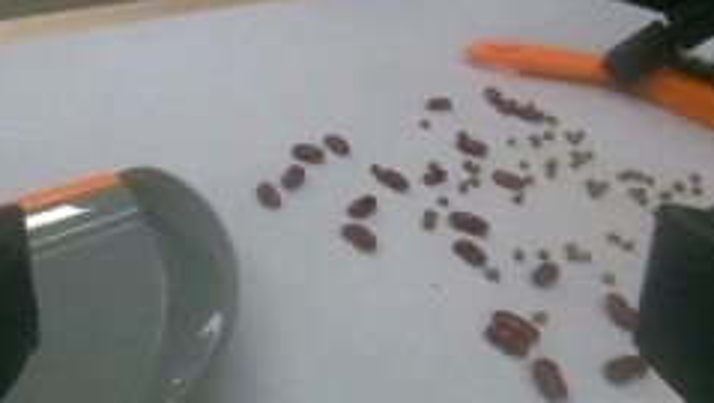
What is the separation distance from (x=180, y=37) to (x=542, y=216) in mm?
260

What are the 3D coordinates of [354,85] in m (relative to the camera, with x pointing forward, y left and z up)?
(0.394, 0.003, 0.071)

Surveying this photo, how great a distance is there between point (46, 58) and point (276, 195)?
193mm

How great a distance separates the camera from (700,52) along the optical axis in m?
0.54

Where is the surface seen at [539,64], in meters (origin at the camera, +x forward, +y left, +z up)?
(0.441, -0.117, 0.090)

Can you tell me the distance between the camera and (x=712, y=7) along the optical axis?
391mm

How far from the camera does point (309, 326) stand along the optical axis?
0.722ft

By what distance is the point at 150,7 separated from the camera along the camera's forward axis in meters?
0.52

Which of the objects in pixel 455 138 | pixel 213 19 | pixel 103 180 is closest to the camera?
pixel 103 180

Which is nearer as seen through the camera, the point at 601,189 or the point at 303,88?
the point at 601,189

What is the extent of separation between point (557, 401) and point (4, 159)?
0.24 metres

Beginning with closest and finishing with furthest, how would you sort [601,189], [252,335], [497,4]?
[252,335], [601,189], [497,4]

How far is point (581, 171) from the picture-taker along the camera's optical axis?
34.3cm

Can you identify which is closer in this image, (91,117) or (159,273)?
(159,273)

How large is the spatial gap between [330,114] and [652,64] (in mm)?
208

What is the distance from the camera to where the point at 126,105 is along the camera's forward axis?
1.083 ft

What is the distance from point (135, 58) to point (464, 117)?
20.0 centimetres

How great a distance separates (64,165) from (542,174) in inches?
9.02

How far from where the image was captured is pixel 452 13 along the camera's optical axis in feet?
1.80

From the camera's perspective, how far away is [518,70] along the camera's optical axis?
447mm

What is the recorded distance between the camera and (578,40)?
0.53 metres

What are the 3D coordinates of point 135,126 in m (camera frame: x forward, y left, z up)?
(0.313, 0.111, 0.038)

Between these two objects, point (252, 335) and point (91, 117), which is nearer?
point (252, 335)
